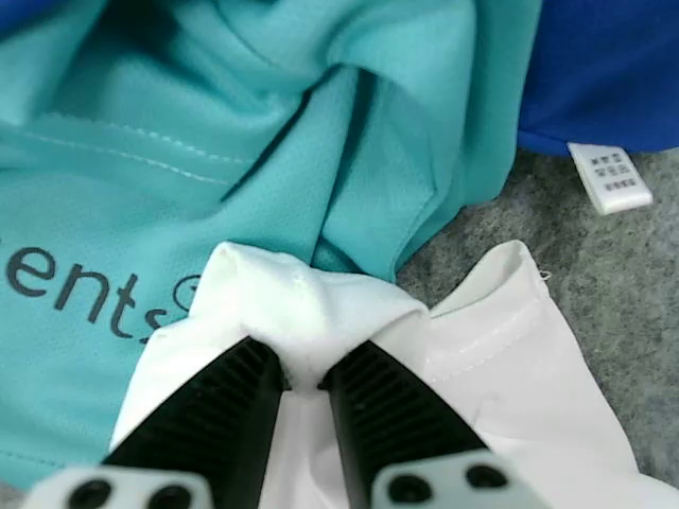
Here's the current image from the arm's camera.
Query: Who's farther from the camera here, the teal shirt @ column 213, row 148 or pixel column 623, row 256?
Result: Pixel column 623, row 256 is the farther one.
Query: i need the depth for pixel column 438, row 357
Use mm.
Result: Pixel column 438, row 357 sits about 131 mm away.
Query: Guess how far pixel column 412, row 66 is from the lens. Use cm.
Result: Depth: 7.4 cm.
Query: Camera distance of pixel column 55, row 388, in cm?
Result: 13.2 cm from the camera.
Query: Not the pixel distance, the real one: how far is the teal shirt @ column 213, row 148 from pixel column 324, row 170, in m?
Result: About 0.023 m apart.
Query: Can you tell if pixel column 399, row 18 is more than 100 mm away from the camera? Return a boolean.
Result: False
